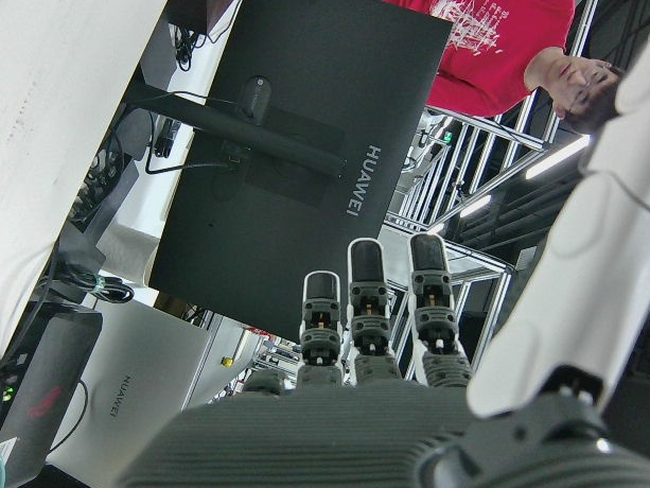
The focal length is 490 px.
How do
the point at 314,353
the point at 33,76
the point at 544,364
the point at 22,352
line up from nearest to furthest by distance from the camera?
the point at 544,364, the point at 314,353, the point at 33,76, the point at 22,352

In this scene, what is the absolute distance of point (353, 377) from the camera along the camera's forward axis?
0.21 meters

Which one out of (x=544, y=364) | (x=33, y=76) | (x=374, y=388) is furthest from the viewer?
(x=33, y=76)

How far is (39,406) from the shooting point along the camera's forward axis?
0.70m

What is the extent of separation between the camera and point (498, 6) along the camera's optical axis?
1.43m

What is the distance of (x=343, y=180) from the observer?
2.473 feet

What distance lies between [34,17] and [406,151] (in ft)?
1.68

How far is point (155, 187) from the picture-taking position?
0.98 meters

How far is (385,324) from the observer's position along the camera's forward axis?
22.6cm

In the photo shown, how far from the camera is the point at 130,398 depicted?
84.5 cm

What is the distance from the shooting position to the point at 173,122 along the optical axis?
2.914 ft

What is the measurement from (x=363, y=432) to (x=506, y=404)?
0.03 m

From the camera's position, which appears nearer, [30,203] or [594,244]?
[594,244]

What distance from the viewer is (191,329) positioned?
84.0cm

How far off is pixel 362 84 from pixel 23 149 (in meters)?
0.48

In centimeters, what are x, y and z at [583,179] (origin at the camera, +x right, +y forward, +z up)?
(5.1, 9.8, 1.3)

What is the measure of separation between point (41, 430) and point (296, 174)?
54.2cm

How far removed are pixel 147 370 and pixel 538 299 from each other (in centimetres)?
85.1

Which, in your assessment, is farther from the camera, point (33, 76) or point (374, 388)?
point (33, 76)

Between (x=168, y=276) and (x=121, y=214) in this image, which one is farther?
(x=121, y=214)

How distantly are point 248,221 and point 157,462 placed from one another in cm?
68.3

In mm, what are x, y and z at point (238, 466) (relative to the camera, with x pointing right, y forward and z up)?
(-16, 92, -42)

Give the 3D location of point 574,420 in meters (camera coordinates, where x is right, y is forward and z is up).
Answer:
(0.041, 0.081, -0.029)
